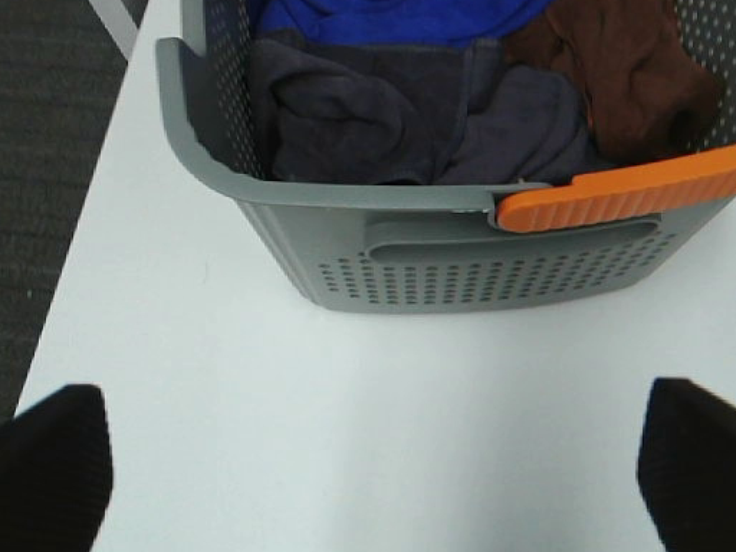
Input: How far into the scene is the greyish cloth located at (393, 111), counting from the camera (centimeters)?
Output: Its depth is about 39.7 cm.
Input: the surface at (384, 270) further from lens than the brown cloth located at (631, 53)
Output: Nope.
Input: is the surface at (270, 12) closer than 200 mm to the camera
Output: Nope.
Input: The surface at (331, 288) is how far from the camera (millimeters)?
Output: I'd estimate 373 mm.
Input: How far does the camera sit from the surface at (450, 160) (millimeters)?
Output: It's roughly 400 mm from the lens.
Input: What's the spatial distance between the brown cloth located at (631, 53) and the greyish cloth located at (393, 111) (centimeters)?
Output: I get 13.7 cm.
